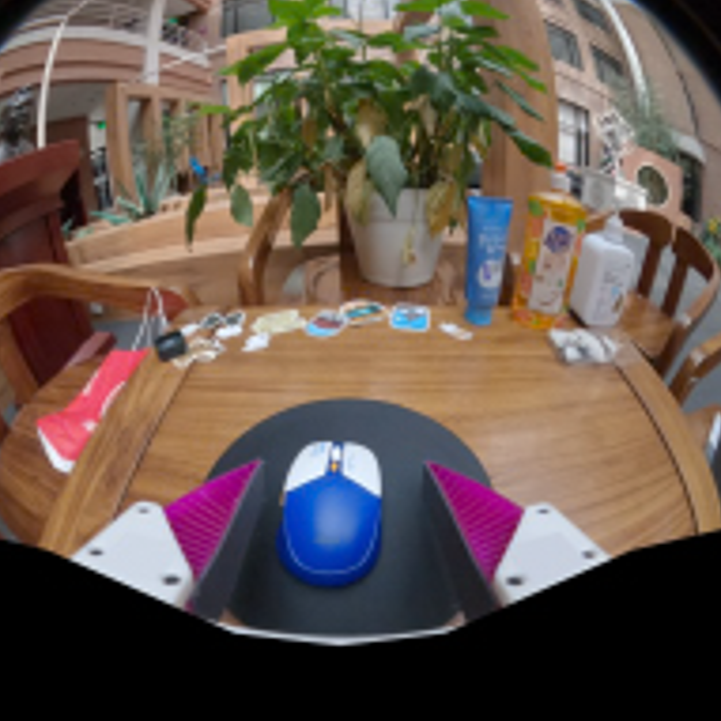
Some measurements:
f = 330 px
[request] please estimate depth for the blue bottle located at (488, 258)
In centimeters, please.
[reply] 35.5 centimeters
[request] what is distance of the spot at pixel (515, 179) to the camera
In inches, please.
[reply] 46.7 inches
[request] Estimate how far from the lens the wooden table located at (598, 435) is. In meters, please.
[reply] 0.246 meters
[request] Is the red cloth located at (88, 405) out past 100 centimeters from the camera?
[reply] no
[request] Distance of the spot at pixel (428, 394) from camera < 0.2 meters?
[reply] no
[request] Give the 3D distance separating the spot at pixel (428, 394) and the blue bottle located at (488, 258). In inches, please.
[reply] 7.1 inches
